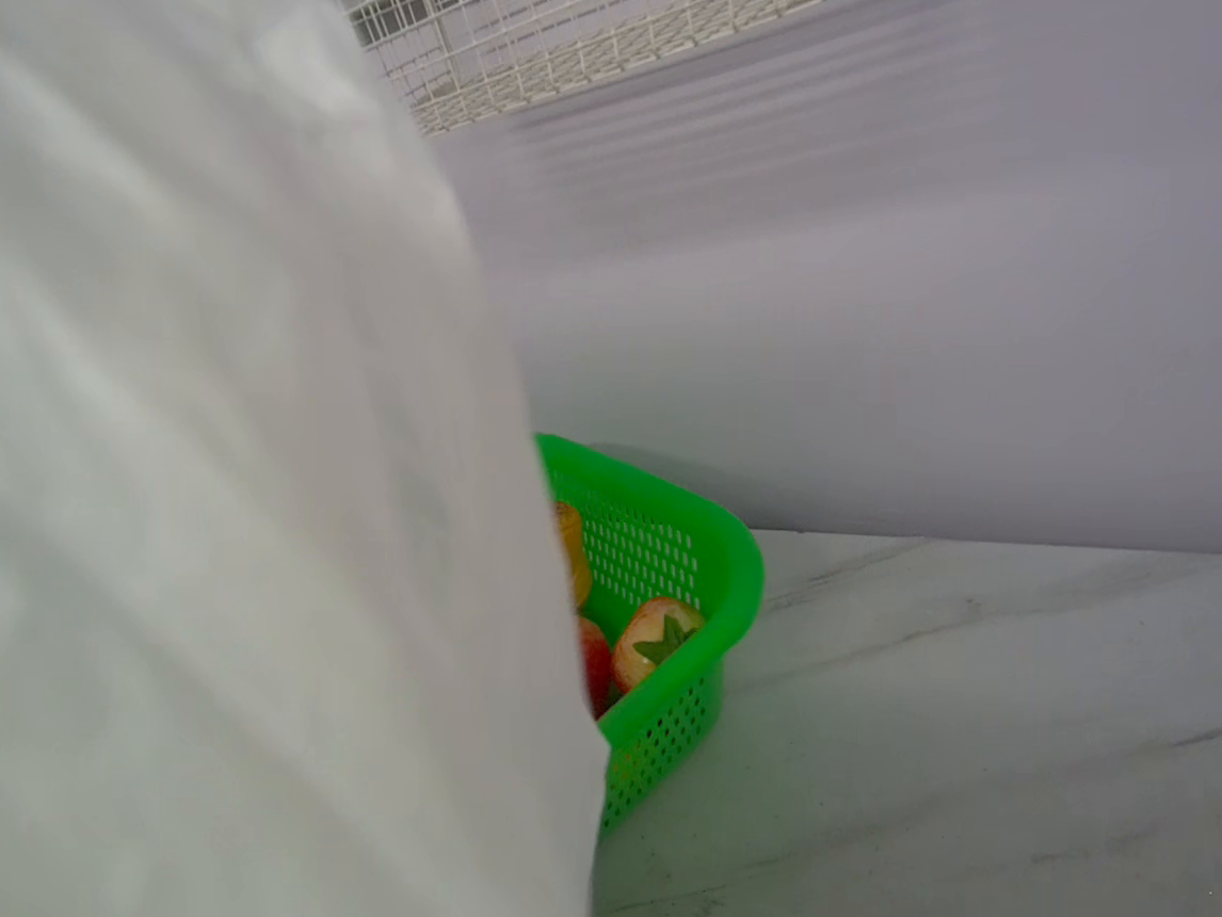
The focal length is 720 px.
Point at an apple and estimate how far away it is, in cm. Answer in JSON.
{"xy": [666, 622], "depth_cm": 37.1}
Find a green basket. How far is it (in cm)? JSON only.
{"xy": [666, 542], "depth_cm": 41.0}
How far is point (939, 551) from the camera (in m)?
0.436
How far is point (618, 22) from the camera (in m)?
0.384
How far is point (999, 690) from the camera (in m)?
0.354
